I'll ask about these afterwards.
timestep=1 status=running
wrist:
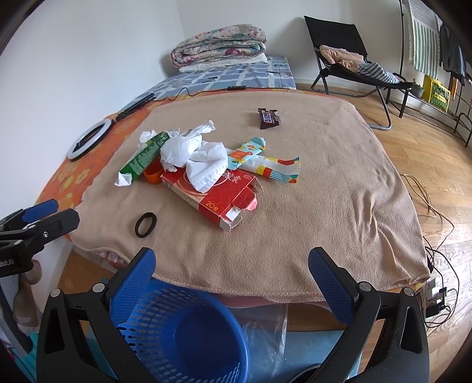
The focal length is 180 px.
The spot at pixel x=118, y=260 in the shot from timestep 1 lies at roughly 22 cm from the camera.
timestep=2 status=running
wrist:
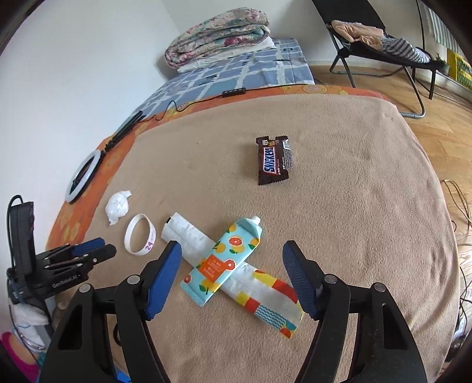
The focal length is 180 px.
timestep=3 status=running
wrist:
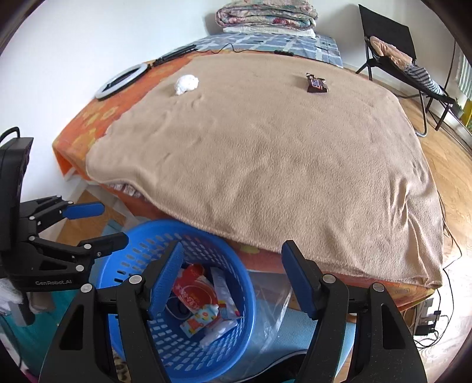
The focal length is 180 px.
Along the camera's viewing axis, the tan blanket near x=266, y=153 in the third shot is 22 cm out.
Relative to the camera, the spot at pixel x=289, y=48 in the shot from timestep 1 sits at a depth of 119 cm.
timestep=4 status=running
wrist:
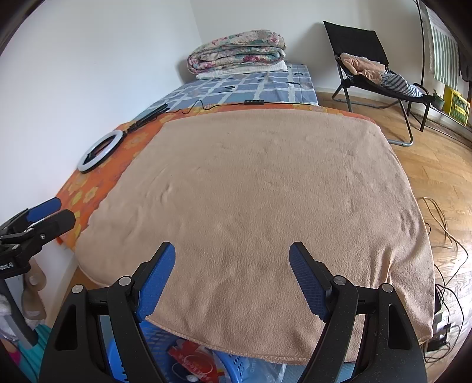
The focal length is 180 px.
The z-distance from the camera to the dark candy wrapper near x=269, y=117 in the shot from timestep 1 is 36 cm.
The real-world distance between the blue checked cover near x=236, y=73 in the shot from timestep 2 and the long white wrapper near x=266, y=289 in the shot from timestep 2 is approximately 74 cm.
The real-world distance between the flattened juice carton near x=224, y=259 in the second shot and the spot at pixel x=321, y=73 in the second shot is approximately 151 cm.
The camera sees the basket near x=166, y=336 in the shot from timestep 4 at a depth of 30 cm.
